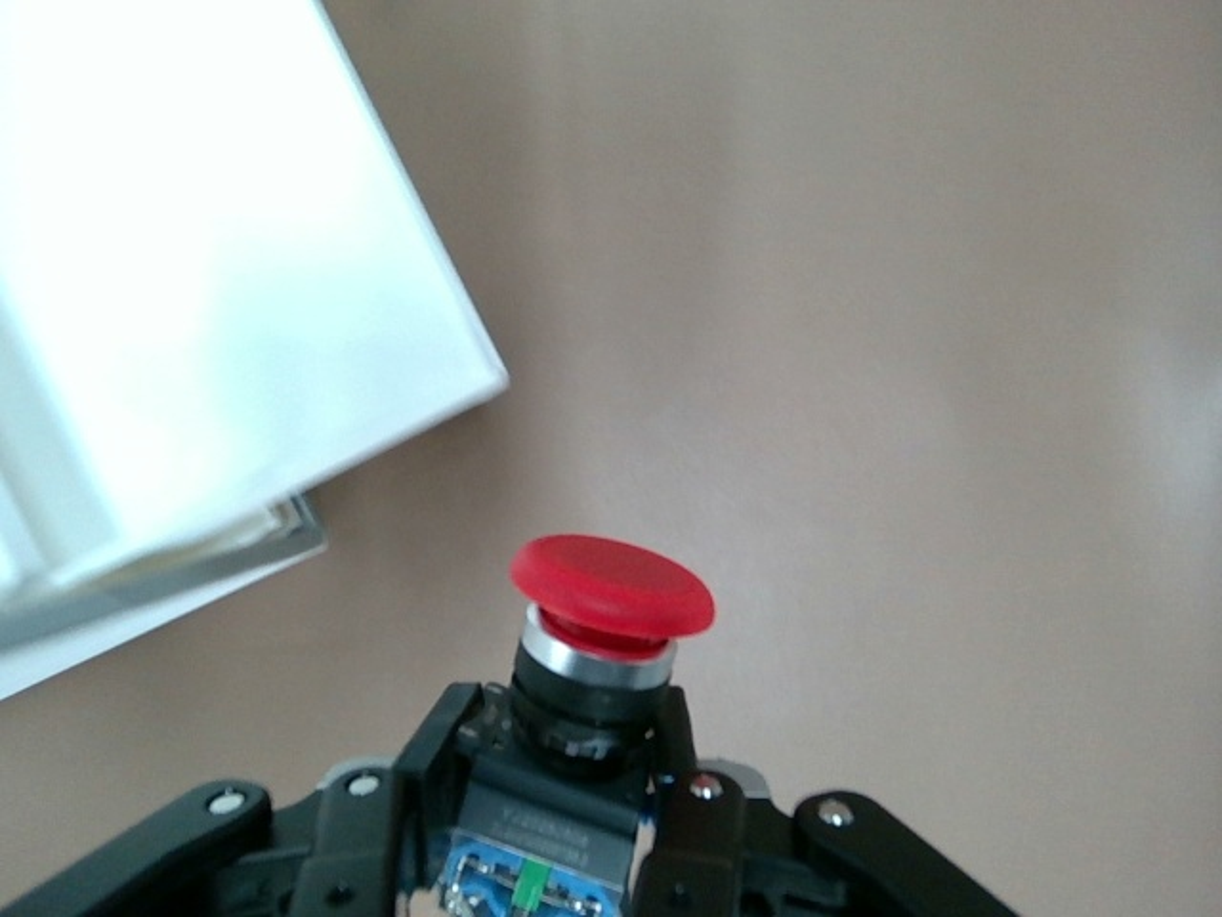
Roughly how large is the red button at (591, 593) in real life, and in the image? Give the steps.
Actual size ≈ 3.8 cm
Edge pixels: (512, 578), (713, 616)
Apparent size = √((713 − 512)² + (616 − 578)²) = 205 px
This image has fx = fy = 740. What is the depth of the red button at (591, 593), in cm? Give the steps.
Depth = focal length × actual size ÷ apparent size = 740 × 3.8 ÷ 205 = 13.7 cm
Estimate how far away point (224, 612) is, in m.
0.428
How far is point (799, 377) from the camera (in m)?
0.433
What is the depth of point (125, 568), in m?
0.320
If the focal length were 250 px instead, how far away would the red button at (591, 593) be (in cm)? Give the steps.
Depth = focal length × actual size ÷ apparent size = 250 × 3.8 ÷ 205 = 4.6 cm
